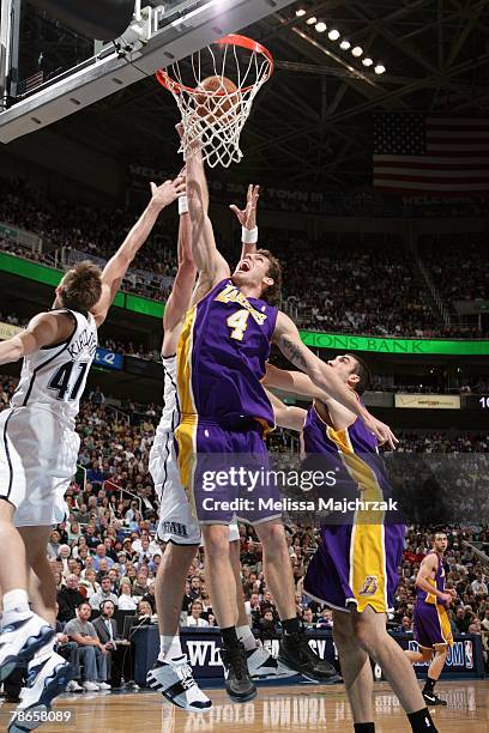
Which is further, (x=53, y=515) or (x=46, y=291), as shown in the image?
(x=46, y=291)

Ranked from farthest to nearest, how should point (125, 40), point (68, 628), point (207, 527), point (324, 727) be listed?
1. point (68, 628)
2. point (324, 727)
3. point (125, 40)
4. point (207, 527)

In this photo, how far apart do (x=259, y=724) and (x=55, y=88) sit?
5.08 meters

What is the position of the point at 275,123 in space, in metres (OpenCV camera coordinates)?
(1.09, -8.68, 30.78)

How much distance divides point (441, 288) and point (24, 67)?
30.7 metres

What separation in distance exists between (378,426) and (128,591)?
875 cm

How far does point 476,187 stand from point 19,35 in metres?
24.3

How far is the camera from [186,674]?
4.80 metres

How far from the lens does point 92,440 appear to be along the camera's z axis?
816 inches

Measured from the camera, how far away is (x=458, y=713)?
28.6ft

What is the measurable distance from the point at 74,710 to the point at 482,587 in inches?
544

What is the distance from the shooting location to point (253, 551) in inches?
646

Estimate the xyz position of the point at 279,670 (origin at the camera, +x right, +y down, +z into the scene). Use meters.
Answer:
(0.20, 1.75, 4.95)

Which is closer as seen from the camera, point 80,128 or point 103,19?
point 103,19

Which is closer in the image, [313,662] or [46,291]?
[313,662]

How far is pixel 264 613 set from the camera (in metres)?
13.3

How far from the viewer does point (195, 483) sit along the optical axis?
4.39 metres

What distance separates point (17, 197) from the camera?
90.3 feet

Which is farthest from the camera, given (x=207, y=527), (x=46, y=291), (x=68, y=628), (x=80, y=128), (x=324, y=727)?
(x=80, y=128)

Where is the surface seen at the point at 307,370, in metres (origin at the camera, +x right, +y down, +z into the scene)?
(0.33, 0.02, 4.54)

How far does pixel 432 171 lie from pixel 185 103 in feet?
73.9

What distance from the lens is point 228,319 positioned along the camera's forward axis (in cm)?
460

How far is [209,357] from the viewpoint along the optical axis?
4500 mm
